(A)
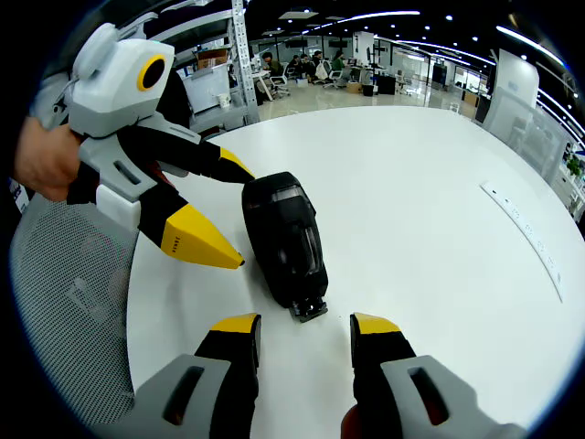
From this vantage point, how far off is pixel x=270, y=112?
Around 3142 mm
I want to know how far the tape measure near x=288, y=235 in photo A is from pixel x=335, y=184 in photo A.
Around 159 mm
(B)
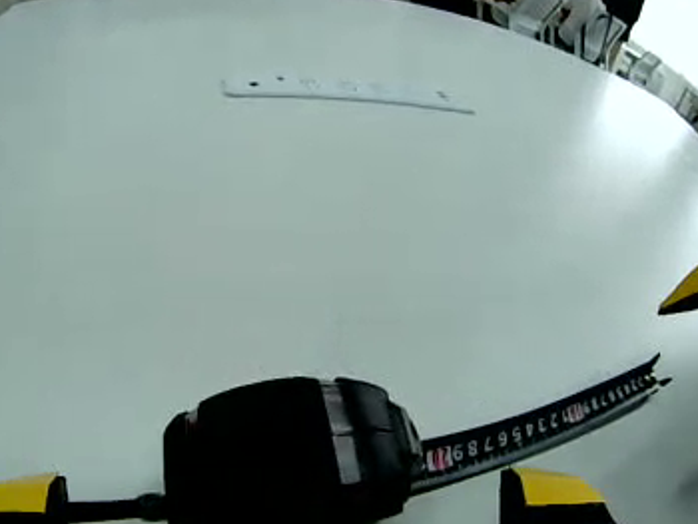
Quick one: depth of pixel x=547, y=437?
Around 203 mm
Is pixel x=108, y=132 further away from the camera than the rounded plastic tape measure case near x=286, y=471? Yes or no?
Yes
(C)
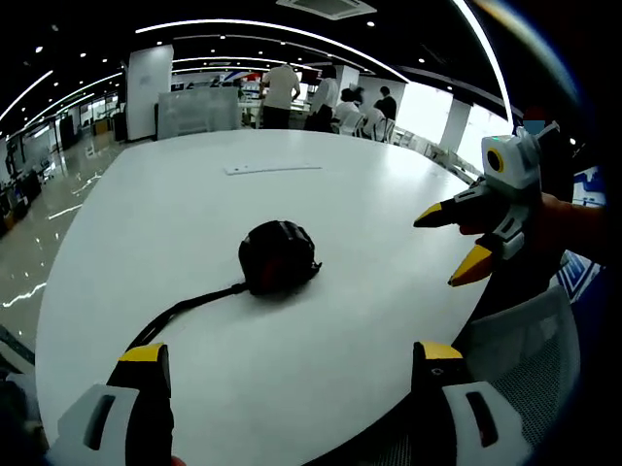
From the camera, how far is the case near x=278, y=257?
Around 218 mm
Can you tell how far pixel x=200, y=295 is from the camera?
Around 229 mm
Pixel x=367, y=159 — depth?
Around 800 mm
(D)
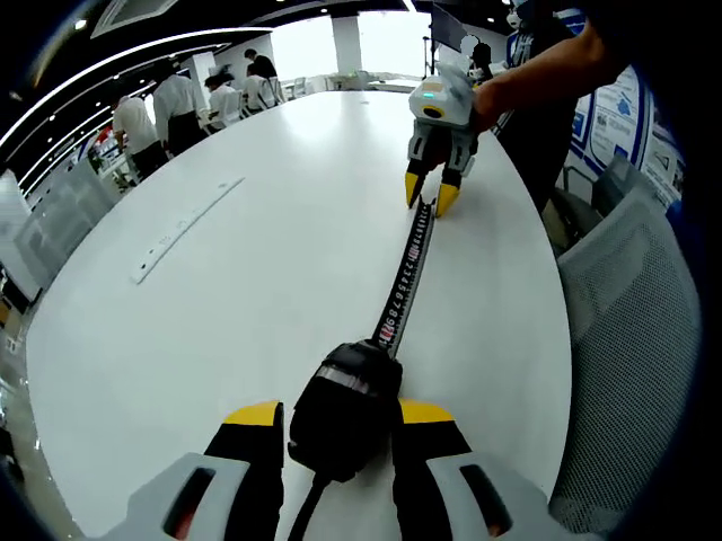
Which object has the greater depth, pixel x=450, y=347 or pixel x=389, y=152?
Pixel x=389, y=152
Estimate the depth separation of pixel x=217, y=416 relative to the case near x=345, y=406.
Around 56 mm
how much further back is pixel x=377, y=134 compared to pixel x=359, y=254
Around 279 mm
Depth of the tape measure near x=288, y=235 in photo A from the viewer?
Around 119 mm
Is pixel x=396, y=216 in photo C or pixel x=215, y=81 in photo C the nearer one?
Pixel x=396, y=216 in photo C
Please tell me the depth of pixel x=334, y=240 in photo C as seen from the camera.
Around 349 mm
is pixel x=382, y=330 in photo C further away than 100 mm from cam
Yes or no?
Yes
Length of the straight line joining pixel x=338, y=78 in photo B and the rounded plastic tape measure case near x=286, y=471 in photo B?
Around 431 mm
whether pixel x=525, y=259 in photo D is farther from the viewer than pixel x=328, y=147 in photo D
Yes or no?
No
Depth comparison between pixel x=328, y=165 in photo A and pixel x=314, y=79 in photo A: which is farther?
Pixel x=314, y=79 in photo A
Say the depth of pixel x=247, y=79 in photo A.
Around 699 mm
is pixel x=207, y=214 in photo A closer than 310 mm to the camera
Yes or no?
Yes
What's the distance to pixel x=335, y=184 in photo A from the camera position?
Around 255 mm
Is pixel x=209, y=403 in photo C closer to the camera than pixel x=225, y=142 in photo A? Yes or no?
Yes
